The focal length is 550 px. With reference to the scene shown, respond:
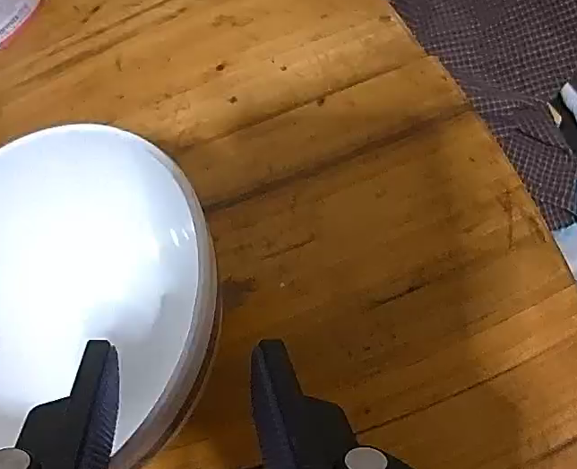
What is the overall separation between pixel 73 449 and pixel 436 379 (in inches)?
4.33

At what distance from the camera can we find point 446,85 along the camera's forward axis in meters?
0.204

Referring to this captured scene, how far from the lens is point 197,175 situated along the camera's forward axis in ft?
0.698

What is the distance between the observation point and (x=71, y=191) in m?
0.153

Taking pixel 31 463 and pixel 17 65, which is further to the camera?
pixel 17 65

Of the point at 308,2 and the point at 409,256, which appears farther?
the point at 308,2

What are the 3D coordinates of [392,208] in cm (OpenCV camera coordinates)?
(3.6, -0.9, 18.5)

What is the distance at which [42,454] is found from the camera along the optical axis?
77mm

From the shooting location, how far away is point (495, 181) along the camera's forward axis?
7.10 inches

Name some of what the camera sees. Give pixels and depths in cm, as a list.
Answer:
- tabletop (359,232): 18.4 cm

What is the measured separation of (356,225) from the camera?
185 millimetres

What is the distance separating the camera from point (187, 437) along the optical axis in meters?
0.164

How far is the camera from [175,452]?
162mm

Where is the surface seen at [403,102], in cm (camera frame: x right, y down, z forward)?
(4.5, -4.9, 20.5)

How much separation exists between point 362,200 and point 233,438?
0.089m

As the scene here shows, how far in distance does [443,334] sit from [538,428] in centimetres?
4.2

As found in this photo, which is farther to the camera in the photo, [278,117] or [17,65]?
[17,65]

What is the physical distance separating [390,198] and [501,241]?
41 mm
